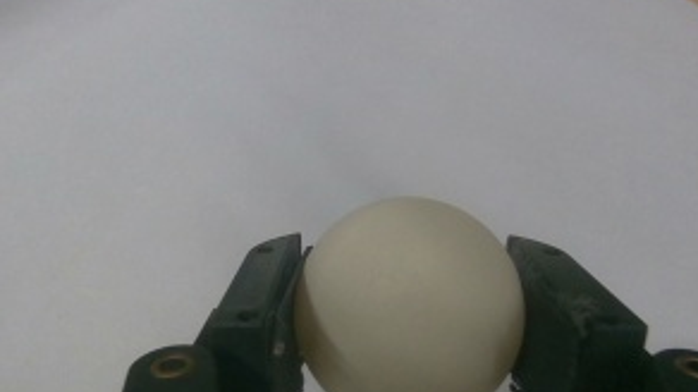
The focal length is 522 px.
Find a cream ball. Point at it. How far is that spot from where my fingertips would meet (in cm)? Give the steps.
Where the fingertips would meet: at (391, 281), depth ≈ 11.2 cm
Cream ball: at (407, 287), depth ≈ 7.4 cm
Forward = object depth - fingertip depth = 7.4 - 11.2 = -3.8 cm
Right of the fingertips ≈ -0.1 cm
Down from the fingertips ≈ -0.1 cm
Distance = √(forward² + right² + down²) = √((-3.8)² + (-0.1)² + (-0.1)²) = 3.8 cm
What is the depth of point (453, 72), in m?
0.27
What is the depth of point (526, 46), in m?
0.28
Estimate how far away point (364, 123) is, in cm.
25.9
